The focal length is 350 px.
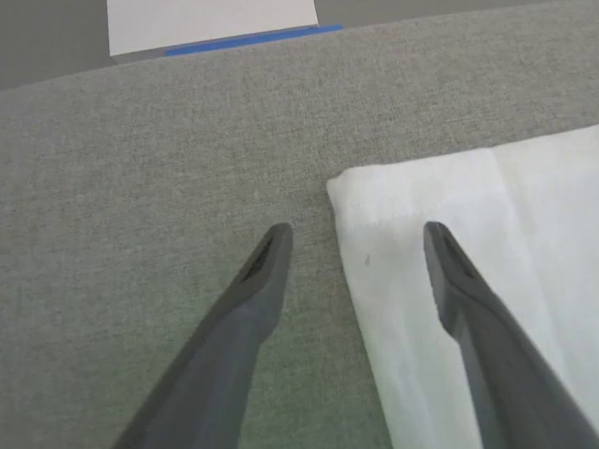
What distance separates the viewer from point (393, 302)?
12.2 centimetres

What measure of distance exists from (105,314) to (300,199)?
0.081 metres

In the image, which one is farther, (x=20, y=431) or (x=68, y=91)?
(x=68, y=91)

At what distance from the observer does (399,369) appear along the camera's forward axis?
11.8cm

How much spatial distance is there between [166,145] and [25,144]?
59 mm

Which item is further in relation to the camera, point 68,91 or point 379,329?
point 68,91

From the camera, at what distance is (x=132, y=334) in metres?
0.131

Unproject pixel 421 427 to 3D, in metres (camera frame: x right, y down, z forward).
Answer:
(0.041, 0.068, 0.114)

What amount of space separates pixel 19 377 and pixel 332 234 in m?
0.123

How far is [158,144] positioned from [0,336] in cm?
9.0

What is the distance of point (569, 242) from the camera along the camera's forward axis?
4.71 inches

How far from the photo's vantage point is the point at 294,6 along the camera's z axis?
38.1 cm

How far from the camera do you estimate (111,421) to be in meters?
0.128

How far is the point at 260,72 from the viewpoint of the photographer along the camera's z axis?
0.142 meters

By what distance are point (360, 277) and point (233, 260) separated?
47 millimetres

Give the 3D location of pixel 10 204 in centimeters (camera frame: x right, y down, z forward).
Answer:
(-11.1, -0.8, 14.4)

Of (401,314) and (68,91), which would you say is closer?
(401,314)

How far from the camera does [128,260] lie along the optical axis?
0.134 meters

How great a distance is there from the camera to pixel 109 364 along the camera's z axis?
0.427 ft

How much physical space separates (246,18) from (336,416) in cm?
40.4

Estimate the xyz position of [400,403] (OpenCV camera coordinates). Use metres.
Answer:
(0.034, 0.061, 0.116)
